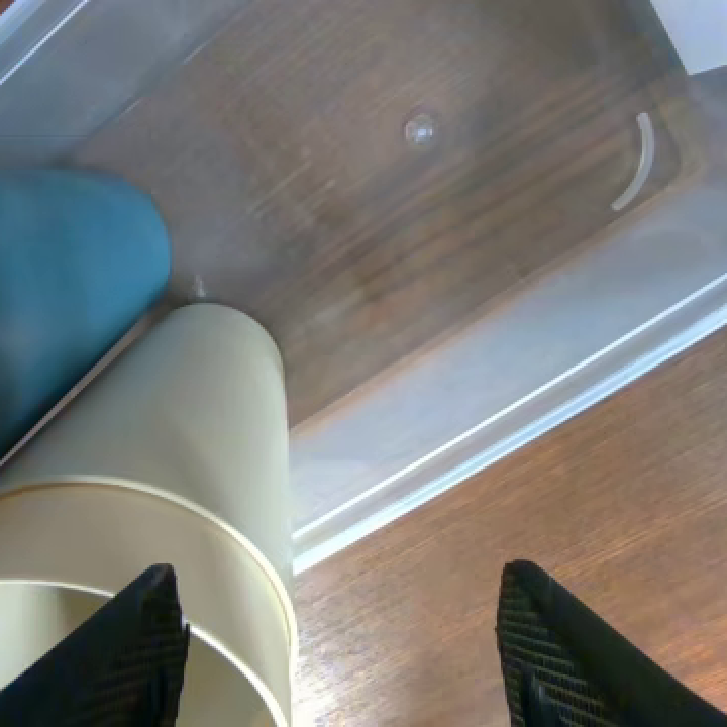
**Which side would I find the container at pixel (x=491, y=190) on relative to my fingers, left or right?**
Right

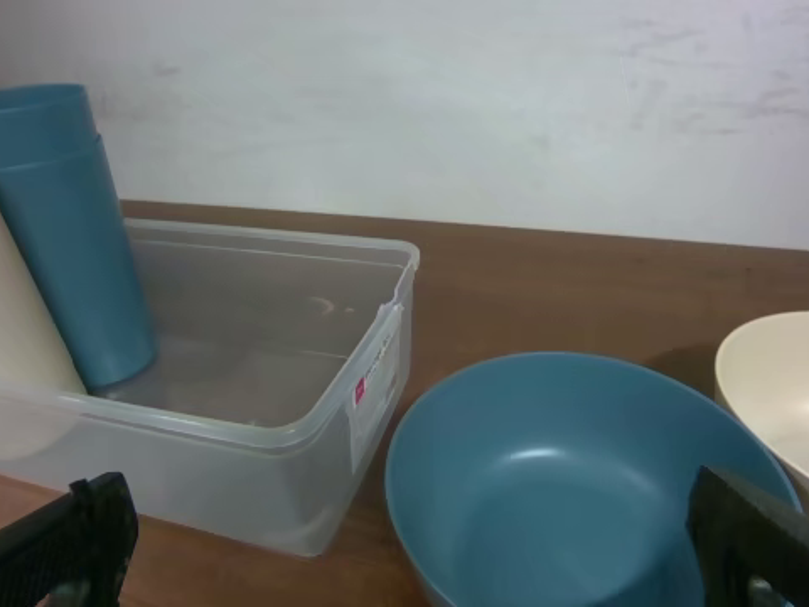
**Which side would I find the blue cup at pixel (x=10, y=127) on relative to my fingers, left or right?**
Left

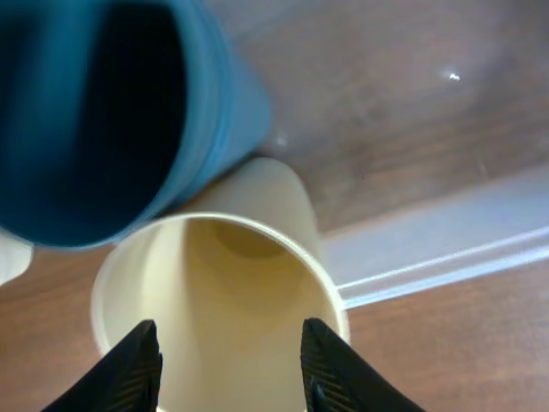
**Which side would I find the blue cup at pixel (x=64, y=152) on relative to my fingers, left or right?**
Left

